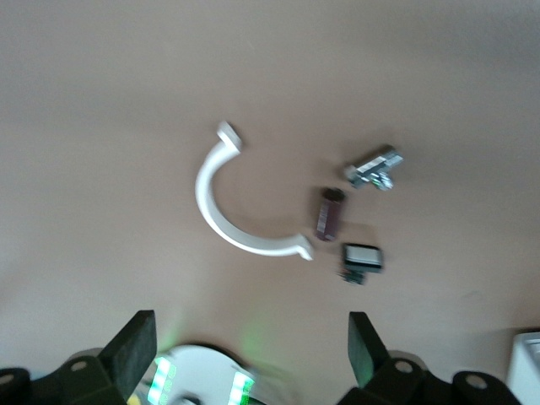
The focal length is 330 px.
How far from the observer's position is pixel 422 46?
292 millimetres

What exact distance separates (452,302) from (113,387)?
0.505 metres

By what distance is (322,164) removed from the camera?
1.218 ft

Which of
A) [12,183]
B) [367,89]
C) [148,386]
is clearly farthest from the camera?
[148,386]

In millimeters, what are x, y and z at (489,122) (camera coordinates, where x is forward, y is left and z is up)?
(324, -217, 83)

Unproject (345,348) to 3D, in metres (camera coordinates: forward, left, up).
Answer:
(0.572, -0.128, -0.251)

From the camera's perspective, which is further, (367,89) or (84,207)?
(84,207)

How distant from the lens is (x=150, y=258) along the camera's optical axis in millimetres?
493

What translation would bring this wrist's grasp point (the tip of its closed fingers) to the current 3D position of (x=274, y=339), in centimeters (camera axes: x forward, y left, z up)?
(41.4, -1.4, -17.5)

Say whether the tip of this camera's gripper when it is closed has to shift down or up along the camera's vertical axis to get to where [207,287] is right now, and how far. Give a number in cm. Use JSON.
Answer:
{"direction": "down", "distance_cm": 6.6}

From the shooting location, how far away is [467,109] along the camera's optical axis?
31.9cm

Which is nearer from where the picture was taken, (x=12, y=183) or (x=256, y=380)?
(x=12, y=183)

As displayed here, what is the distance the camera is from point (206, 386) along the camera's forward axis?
571mm

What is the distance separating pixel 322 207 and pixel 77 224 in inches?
13.89

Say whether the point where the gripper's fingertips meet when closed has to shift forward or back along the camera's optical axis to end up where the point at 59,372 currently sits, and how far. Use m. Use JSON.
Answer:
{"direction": "back", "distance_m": 0.063}

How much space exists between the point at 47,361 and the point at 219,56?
782mm

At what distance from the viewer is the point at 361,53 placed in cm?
30.1

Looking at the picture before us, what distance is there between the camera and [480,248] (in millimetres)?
414

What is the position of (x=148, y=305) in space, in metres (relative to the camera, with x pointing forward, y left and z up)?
(0.561, 0.213, -0.171)

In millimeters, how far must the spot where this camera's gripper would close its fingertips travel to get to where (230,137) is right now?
233

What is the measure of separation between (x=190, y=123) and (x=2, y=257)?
429 mm

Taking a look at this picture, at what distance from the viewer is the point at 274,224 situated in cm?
42.8

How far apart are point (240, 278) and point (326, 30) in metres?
0.349

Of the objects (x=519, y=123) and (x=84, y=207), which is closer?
(x=519, y=123)

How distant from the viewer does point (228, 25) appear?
0.982 feet

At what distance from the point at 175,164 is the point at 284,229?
0.159 metres

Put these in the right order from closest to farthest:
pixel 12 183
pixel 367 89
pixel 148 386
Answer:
pixel 367 89, pixel 12 183, pixel 148 386
